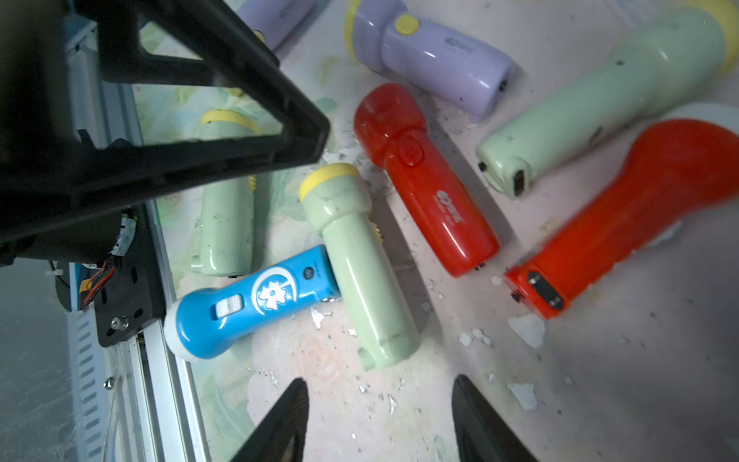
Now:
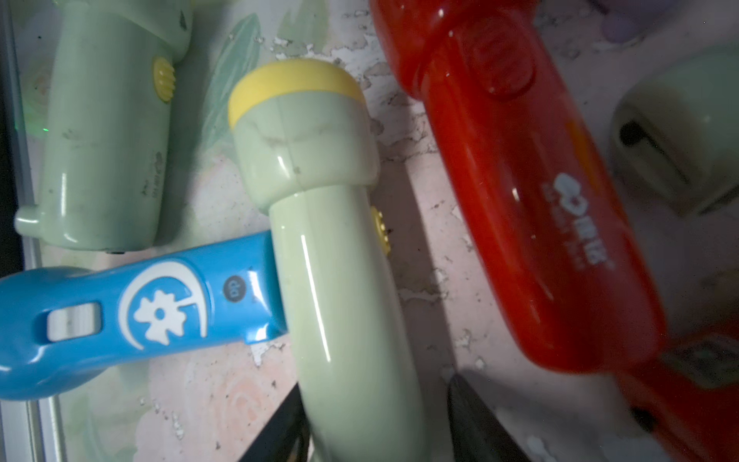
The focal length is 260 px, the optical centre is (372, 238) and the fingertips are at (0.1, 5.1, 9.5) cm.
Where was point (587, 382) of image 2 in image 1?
[495, 292]
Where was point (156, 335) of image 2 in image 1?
[271, 305]
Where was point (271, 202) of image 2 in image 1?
[323, 227]
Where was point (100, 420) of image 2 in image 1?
[223, 388]
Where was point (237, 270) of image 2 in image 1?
[308, 264]
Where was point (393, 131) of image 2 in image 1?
[376, 185]
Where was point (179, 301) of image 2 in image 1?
[281, 284]
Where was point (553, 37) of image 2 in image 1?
[448, 125]
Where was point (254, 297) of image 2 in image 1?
[319, 275]
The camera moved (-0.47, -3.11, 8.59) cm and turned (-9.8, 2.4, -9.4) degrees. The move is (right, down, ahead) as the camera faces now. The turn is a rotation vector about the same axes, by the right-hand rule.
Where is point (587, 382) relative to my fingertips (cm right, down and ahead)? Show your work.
Same point in image 1: (495, 292)
Lens distortion: small
Corrected for the turn = (495, 292) rotated by (9.8, -2.4, 9.4) degrees = (473, 264)
Disparity in y = 264 - 382 = -118 px
Pixels from centre = 264 - 238 = 26 px
Depth = (focal length * move down - pixels from centre * move ahead) / disparity = (260 * (-3.11) - 26 * 8.59) / (-118) = (-808.6 - 223.34) / (-118) = -1031.94 / (-118) = 8.7 cm
Right of the camera: about 7.2 cm
Down from the camera: about 4.5 cm
Offset = (right, down, depth) - fingertips = (7.2, 4.5, 8.7) - (0.1, 5.1, 9.5) = (7.1, -0.6, -0.8) cm
Between the fingers? no
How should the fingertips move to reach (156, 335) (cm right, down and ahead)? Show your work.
Same point in image 1: (271, 305)
Lens distortion: small
Corrected for the turn = (271, 305) rotated by (9.8, -2.4, 9.4) degrees = (255, 242)
Disparity in x = 255 - 156 = 99 px
Pixels from centre = 255 - 372 = -117 px
Depth = (focal length * move right - pixels from centre * move ahead) / disparity = (260 * (-0.47) - (-117) * 8.59) / 99 = (-122.2 - (-1005.03)) / 99 = 882.83 / 99 = 8.9 cm
Right of the camera: about -7.4 cm
Down from the camera: about 3.1 cm
Offset = (right, down, depth) - fingertips = (-7.4, 3.1, 8.9) - (0.1, 5.1, 9.5) = (-7.5, -2.0, -0.6) cm
Between the fingers? no
